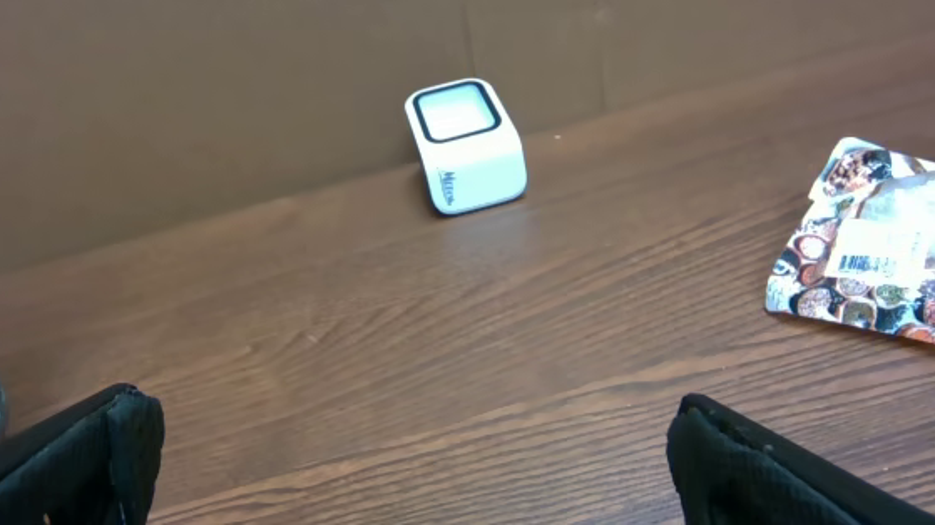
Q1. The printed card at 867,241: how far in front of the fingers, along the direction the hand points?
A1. 203 millimetres

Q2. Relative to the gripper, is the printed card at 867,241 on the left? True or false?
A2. False

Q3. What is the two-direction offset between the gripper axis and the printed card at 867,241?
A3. Right 264 millimetres, down 72 millimetres

